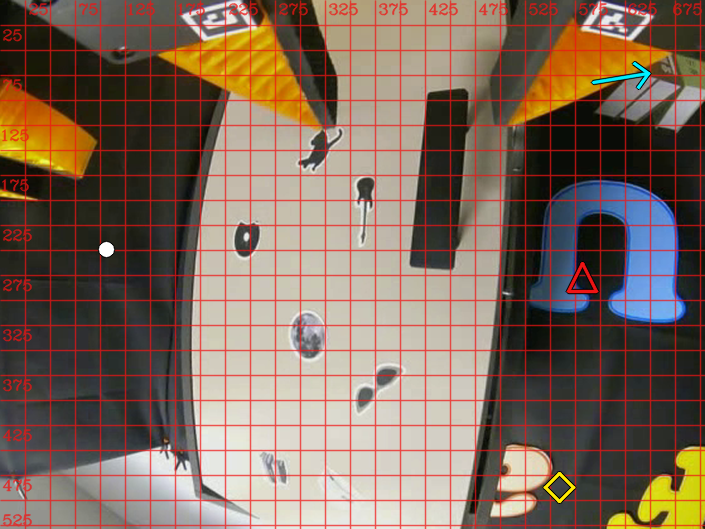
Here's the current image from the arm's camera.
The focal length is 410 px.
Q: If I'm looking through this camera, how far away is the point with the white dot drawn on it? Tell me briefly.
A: Estimated at 1041 millimetres.
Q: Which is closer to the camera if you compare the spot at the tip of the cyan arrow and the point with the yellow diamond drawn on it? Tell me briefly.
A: The nearer one is the spot at the tip of the cyan arrow.
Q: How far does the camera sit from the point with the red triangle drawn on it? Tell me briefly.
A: Around 692 millimetres.
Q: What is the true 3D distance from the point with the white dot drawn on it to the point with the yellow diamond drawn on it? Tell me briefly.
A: Close to 1376 millimetres.
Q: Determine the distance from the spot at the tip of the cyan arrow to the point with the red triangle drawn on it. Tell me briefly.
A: They're about 466 millimetres apart.
